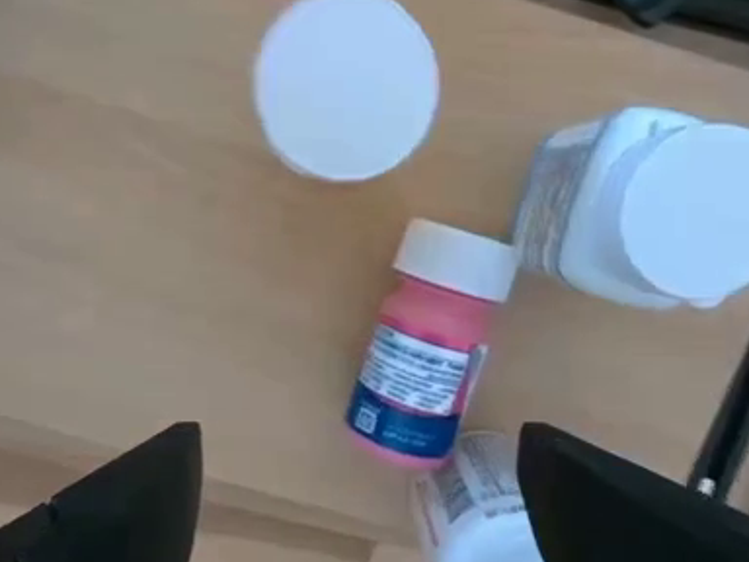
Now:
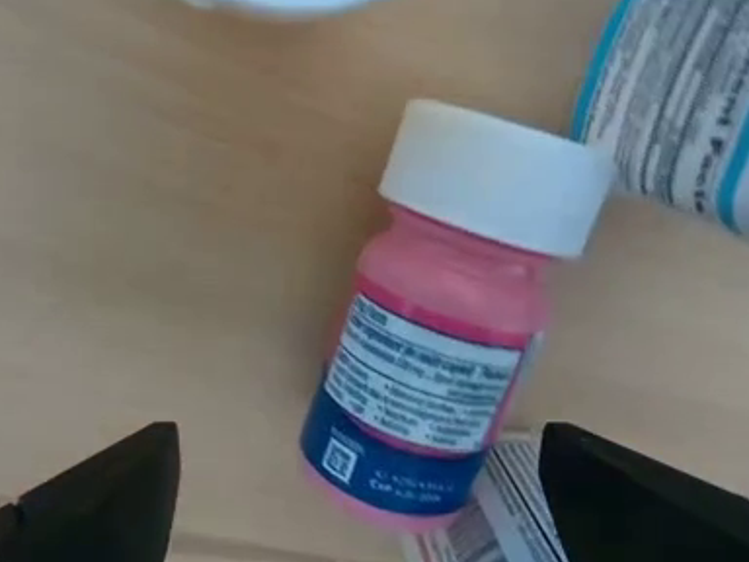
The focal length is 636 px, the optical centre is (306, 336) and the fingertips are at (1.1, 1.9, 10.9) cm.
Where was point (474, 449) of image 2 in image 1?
[445, 414]
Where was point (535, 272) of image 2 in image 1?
[480, 309]
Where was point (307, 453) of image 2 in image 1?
[346, 418]
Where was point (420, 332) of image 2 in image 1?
[412, 341]
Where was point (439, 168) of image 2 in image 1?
[423, 252]
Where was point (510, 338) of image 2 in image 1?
[464, 345]
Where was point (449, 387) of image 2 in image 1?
[429, 372]
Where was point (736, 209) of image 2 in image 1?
[565, 275]
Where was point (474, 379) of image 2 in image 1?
[443, 368]
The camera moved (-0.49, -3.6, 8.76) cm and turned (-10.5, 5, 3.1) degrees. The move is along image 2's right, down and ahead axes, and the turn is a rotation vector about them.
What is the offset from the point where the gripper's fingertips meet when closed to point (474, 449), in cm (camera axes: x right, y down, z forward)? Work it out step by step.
Match in image 1: (445, 414)
Lens distortion: small
Without the rotation = (445, 414) rotated by (10.5, -5, -3.1) degrees = (388, 291)
Shift in y = 291 − 449 = -158 px
Pixels from centre = 291 − 336 = -45 px
Depth = (focal length × move down − pixels from centre × move ahead) / shift = (636 × (-3.6) − (-45) × 8.76) / (-158) = (-2289.6 − (-394.2)) / (-158) = -1895.4 / (-158) = 12.0 cm
Right of the camera = (x − centre x) × depth / focal length = (474 − 306) × 12.0 / 636 = 3.2 cm
Down from the camera = (y − centre y) × depth / focal length = (449 − 336) × 12.0 / 636 = 2.1 cm
Offset = (right, down, depth) − fingertips = (3.2, 2.1, 12.0) − (1.1, 1.9, 10.9) = (2.1, 0.2, 1.1) cm
Is that point where the fingertips would close? maybe
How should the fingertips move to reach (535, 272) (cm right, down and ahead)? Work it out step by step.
Match in image 1: (480, 309)
Lens distortion: small
Without the rotation = (480, 309) rotated by (10.5, -5, -3.1) degrees = (420, 184)
Shift in x = 420 − 535 = -115 px
Pixels from centre = 420 − 306 = 114 px
Depth = (focal length × move right − pixels from centre × move ahead) / shift = (636 × (-0.49) − 114 × 8.76) / (-115) = (-311.64 − 998.64) / (-115) = -1310.28 / (-115) = 11.4 cm
Right of the camera = (x − centre x) × depth / focal length = (535 − 306) × 11.4 / 636 = 4.1 cm
Down from the camera = (y − centre y) × depth / focal length = (272 − 336) × 11.4 / 636 = -1.1 cm
Offset = (right, down, depth) − fingertips = (4.1, -1.1, 11.4) − (1.1, 1.9, 10.9) = (3.0, -3.0, 0.5) cm
Is that point where the fingertips would close? no
